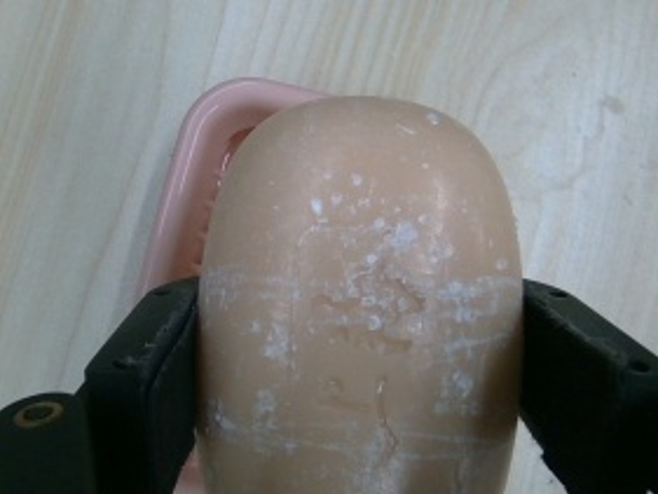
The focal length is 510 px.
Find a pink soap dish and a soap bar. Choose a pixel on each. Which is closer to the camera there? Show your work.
Pink soap dish: pixel (244, 99), depth ≈ 14.3 cm
Soap bar: pixel (361, 286), depth ≈ 7.4 cm
Compare the depths: 7.4 < 14.3
Answer: soap bar
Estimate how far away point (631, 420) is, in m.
0.07
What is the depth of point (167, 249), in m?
0.14
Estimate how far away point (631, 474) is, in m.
0.07
